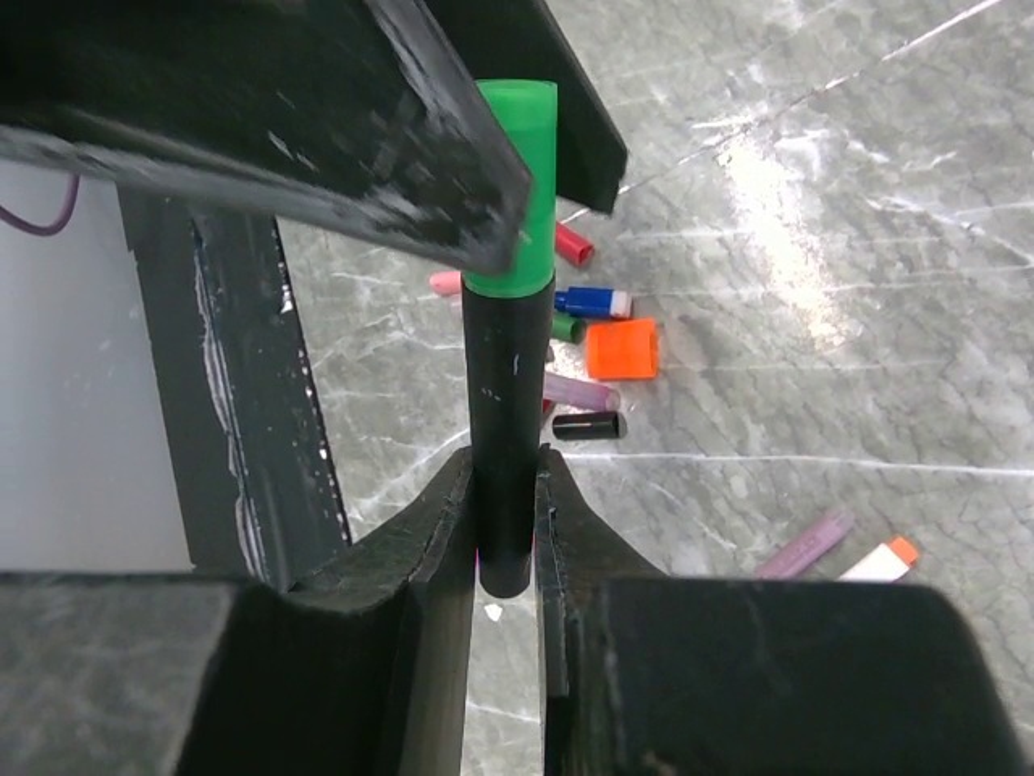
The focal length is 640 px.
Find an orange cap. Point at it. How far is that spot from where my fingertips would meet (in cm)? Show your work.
Where the fingertips would meet: at (506, 463), depth ≈ 14.9 cm
Orange cap: at (619, 348), depth ≈ 29.1 cm
Forward = object depth − fingertip depth = 29.1 − 14.9 = 14.2 cm
Right of the fingertips ≈ 4.7 cm
Down from the fingertips ≈ -3.5 cm
Straight-line distance = √(forward² + right² + down²) = √(14.2² + 4.7² + (-3.5)²) = 15.4 cm
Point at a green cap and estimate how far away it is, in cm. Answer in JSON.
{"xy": [522, 105], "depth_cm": 9.2}
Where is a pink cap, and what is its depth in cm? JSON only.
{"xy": [446, 283], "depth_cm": 33.7}
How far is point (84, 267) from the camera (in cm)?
46.9
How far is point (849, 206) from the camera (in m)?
0.274
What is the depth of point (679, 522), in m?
0.285
